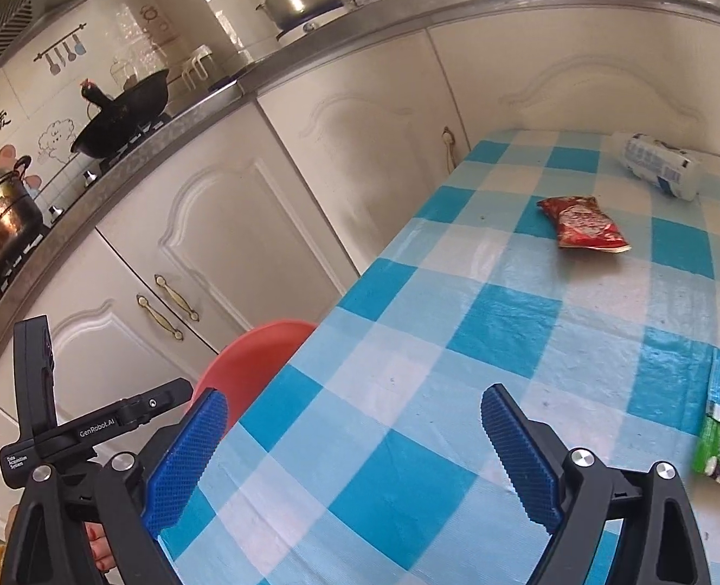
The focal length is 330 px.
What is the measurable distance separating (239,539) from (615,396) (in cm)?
21.9

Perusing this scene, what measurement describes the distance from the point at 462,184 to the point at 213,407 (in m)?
0.30

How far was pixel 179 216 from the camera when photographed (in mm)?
555

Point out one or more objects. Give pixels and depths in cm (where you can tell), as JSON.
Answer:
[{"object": "white wrapped pack", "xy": [659, 165]}, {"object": "wok", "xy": [122, 119], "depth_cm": 53.0}, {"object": "red snack packet", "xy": [583, 222], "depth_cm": 19.0}, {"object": "blue-checked table", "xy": [410, 347], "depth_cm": 20.3}]

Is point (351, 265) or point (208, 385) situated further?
point (351, 265)

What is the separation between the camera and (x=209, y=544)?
5.81 inches

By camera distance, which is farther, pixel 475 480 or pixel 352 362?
pixel 352 362

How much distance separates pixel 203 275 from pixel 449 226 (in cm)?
51.9

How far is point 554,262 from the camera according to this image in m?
0.20

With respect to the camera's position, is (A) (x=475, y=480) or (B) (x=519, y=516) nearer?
(B) (x=519, y=516)

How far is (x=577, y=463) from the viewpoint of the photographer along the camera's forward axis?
63 mm

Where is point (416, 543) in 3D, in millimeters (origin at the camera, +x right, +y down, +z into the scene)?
(26, 114, 119)

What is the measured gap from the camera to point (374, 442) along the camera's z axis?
0.548ft

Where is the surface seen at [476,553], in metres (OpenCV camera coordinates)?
(0.051, 0.112, 0.105)

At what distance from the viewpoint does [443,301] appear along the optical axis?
0.718 ft

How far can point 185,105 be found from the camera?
2.768 feet

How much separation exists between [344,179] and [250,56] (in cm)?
59.0

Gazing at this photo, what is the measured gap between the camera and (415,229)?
0.29m
